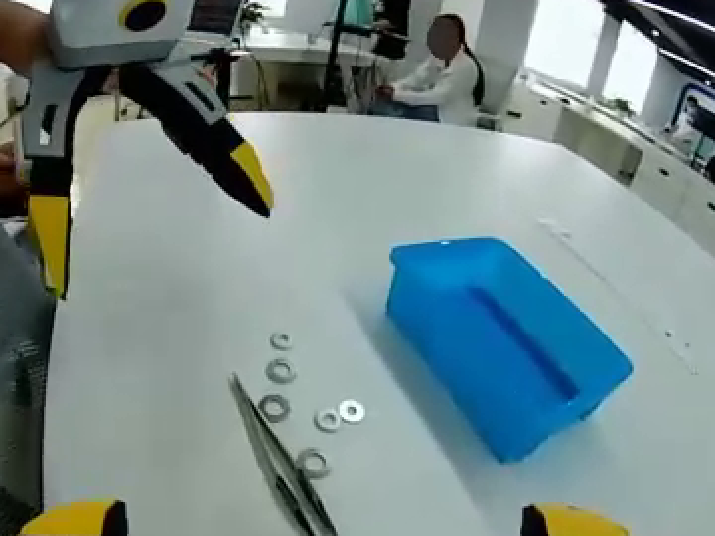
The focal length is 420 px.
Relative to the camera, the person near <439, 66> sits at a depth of 88 inches.
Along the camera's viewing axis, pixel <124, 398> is 8 inches out.
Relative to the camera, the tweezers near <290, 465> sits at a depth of 8 inches.
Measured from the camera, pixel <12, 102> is 120 inches away.
